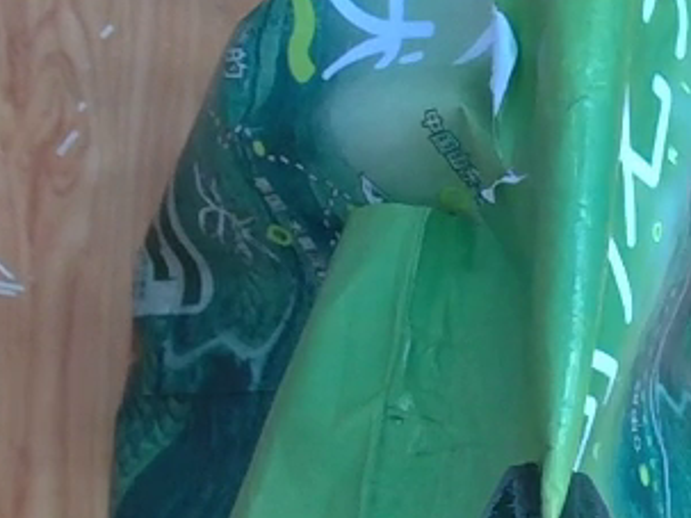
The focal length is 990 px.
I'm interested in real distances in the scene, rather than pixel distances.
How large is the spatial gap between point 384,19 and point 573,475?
0.313ft

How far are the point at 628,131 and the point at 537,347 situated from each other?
0.118 feet

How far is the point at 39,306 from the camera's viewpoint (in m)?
0.33

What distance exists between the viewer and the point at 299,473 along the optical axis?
0.17 m

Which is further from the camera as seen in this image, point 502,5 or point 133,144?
point 133,144

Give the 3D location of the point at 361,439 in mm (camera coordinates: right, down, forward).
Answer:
(3, 30, 166)

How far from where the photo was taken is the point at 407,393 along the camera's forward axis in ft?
0.54

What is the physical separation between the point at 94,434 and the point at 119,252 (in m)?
0.06

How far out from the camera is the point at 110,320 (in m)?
0.32

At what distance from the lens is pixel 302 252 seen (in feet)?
0.67

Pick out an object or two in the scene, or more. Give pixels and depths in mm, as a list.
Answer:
- bag (370, 345): 171 mm

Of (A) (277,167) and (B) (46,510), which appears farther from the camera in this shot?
(B) (46,510)

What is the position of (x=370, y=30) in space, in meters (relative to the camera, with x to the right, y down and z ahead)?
(0.005, -0.040, 0.184)

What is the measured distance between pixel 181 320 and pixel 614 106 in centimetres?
12.9

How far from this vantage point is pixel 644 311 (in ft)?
0.46

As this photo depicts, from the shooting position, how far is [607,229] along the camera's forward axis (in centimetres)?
13.0

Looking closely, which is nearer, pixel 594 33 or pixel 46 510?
pixel 594 33

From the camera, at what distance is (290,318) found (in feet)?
0.69
